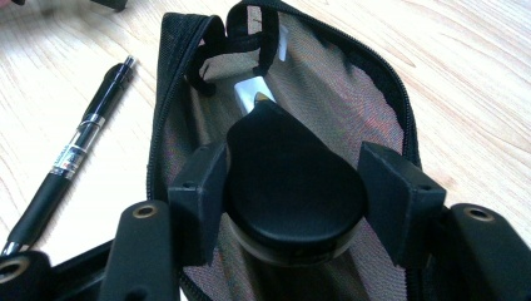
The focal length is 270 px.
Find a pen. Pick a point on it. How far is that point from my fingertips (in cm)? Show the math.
Where the fingertips would meet: pixel (286, 166), depth ≈ 11.2 cm
Pen: pixel (28, 228), depth ≈ 14.4 cm
Forward = object depth − fingertip depth = 14.4 − 11.2 = 3.2 cm
Right of the fingertips ≈ -13.5 cm
Down from the fingertips ≈ 3.5 cm
Distance = √(forward² + right² + down²) = √(3.2² + (-13.5)² + 3.5²) = 14.3 cm
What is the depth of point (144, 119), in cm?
18.4
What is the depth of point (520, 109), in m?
0.192
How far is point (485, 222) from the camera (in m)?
0.063
